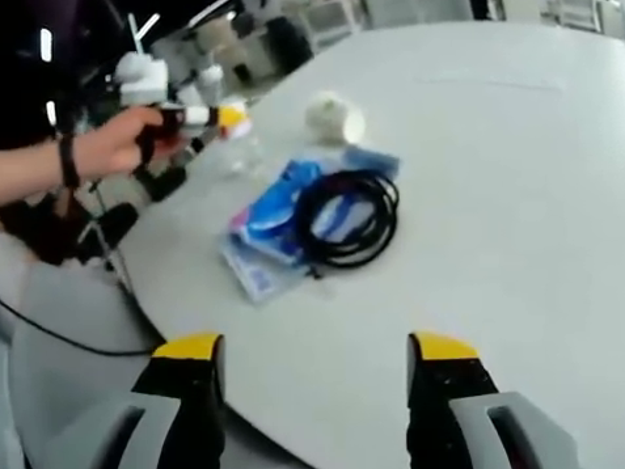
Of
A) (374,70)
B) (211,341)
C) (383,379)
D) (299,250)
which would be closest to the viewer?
(211,341)

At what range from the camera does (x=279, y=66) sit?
325.3 cm

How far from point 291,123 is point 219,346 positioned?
18.76 inches

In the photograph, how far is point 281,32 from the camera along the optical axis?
2772 mm

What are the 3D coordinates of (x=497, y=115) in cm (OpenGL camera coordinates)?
(25.8, 15.7, -29.6)

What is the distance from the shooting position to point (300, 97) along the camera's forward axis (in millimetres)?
582

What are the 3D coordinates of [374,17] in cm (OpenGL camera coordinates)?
(26.5, 89.3, -87.6)

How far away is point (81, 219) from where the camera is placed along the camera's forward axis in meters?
1.134

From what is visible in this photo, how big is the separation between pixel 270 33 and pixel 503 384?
3.867m

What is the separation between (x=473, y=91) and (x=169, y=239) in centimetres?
55.1

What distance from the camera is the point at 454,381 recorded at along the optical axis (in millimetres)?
72

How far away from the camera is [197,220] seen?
403 mm

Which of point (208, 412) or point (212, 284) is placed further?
point (212, 284)

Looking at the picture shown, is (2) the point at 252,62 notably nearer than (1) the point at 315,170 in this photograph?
No

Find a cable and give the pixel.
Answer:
(349, 215)

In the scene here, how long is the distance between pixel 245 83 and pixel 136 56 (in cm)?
440.7

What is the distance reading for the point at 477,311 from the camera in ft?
0.577

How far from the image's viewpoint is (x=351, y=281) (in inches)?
9.43
